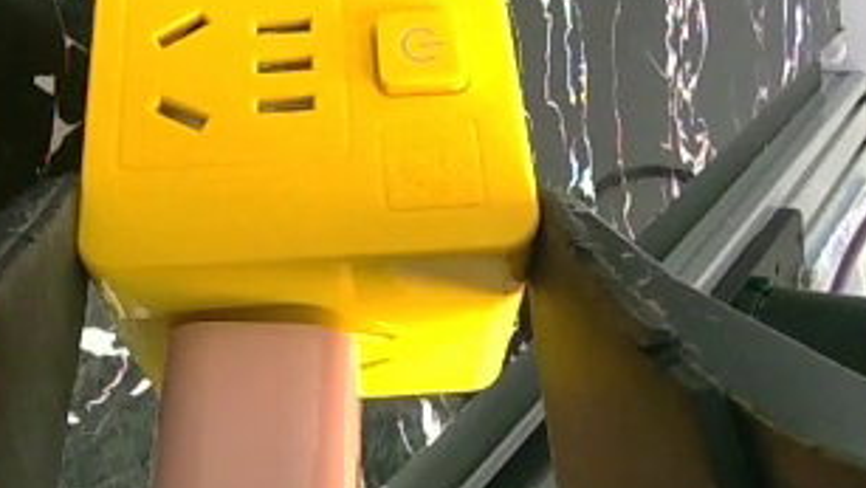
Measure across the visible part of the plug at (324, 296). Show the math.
Actual size: about 5.4 cm
Opposite edges: (115, 309), (520, 284)
Size in the image = sqrt((520 - 115)^2 + (309 - 284)^2) = 406 px
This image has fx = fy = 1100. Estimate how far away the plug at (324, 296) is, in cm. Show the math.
Distance from the camera = focal length * actual size / size in the image = 1100 * 5.4 / 406 = 14.6 cm
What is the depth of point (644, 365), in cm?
10.0
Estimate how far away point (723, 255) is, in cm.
47.4
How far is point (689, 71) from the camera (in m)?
0.450
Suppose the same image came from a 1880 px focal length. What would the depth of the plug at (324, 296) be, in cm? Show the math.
Distance from the camera = focal length * actual size / size in the image = 1880 * 5.4 / 406 = 25.0 cm
